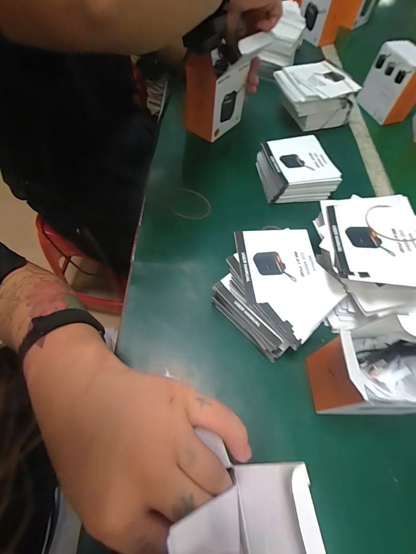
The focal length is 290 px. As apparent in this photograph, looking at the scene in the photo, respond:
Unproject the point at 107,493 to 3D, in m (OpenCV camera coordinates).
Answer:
(-0.052, 0.112, 0.147)

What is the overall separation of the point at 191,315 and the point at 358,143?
1.619ft

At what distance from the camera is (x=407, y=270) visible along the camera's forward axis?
12.22 inches

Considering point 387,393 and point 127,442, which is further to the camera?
point 387,393

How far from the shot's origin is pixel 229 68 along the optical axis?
1.500 feet

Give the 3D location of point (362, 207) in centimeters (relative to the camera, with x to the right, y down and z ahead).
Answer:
(19.6, -8.9, 36.2)

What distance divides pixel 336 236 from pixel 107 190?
0.50m

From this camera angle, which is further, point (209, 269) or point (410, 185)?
point (410, 185)

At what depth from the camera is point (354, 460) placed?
0.31 meters

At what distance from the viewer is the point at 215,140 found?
55.3cm

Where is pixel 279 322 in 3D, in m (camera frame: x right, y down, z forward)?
(0.080, 0.052, 0.324)

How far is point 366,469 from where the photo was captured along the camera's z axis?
305mm

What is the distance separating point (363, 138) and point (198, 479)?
2.148ft

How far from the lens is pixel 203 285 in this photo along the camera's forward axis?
0.40 m

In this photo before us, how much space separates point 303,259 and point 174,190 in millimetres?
248

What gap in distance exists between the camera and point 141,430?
16.4 cm

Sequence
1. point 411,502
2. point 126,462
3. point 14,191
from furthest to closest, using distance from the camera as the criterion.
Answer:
point 14,191, point 411,502, point 126,462

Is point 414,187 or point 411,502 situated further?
point 414,187

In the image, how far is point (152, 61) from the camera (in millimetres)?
577

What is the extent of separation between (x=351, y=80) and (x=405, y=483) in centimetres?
62.6

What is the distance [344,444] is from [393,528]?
3.12 inches

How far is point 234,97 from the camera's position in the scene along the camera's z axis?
20.23 inches

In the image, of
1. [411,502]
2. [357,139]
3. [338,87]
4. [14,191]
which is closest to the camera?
[411,502]
